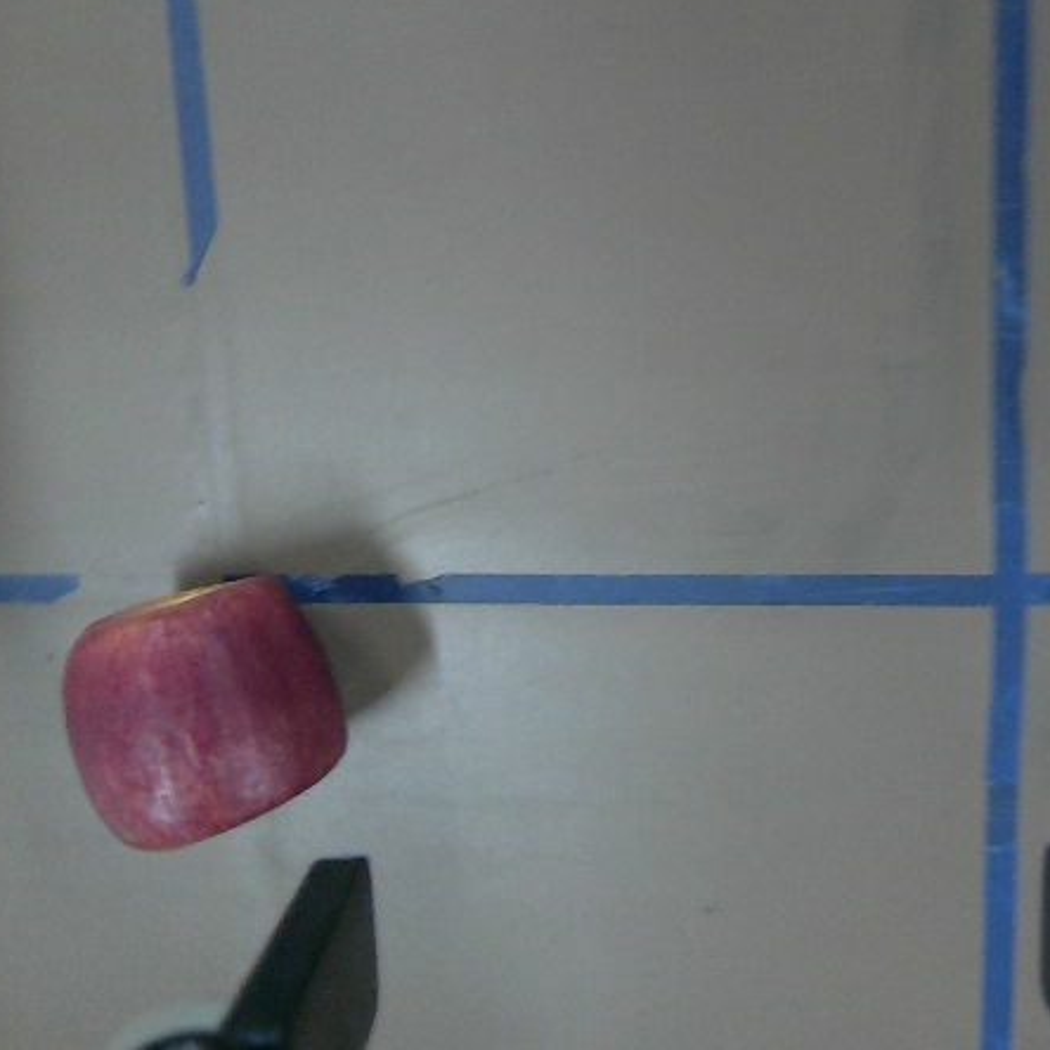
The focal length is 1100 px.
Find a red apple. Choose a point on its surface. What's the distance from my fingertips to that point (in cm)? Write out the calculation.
Where the fingertips would meet: pixel (700, 878), depth: about 16.0 cm
Red apple: pixel (202, 705), depth: about 30.4 cm
Ahead = object depth - fingertip depth = 30.4 - 16.0 = 14.4 cm
Right of the fingertips: about -12.7 cm
Down from the fingertips: about 0.4 cm
Straight-line distance = sqrt(ahead^2 + right^2 + down^2) = sqrt(14.4^2 + (-12.7)^2 + 0.4^2) = 19.2 cm
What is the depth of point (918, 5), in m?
0.306
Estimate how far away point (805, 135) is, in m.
0.315
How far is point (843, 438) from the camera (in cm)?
32.8
